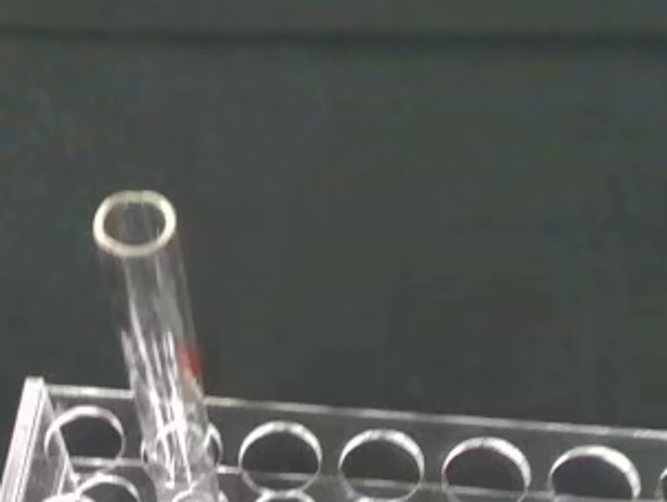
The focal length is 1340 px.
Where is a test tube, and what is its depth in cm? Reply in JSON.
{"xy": [135, 222], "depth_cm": 26.5}
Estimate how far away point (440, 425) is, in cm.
31.9
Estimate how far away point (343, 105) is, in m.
0.47
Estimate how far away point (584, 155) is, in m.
0.45
